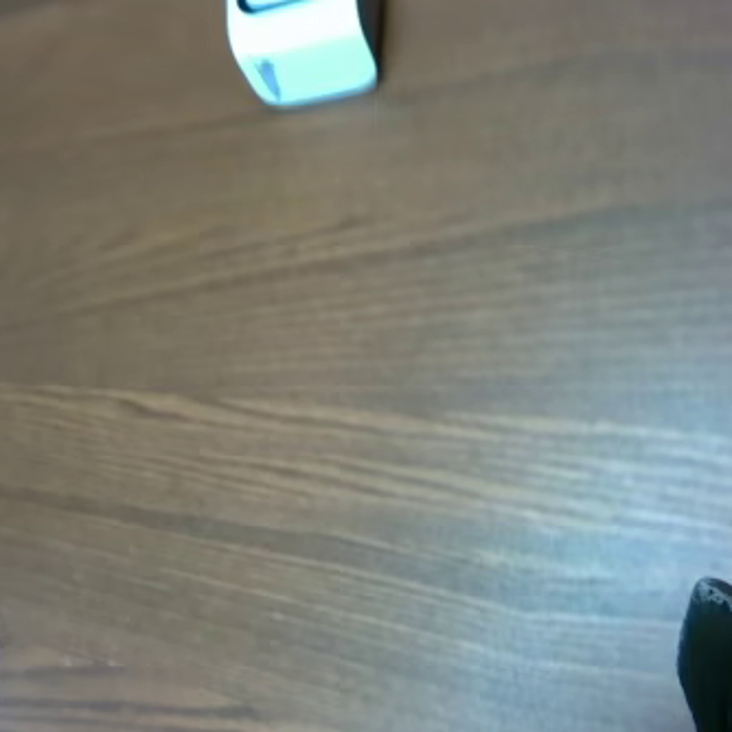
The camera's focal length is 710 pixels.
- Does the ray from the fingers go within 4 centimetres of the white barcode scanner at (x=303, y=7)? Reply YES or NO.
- NO
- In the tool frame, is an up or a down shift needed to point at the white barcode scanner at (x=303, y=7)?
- up
